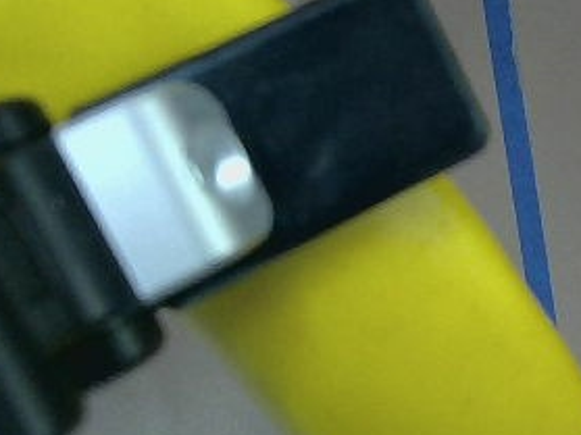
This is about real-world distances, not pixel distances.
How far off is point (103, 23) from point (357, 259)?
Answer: approx. 0.04 meters
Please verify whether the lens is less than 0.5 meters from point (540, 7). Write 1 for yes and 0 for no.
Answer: 1
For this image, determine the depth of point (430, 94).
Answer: approx. 0.09 meters
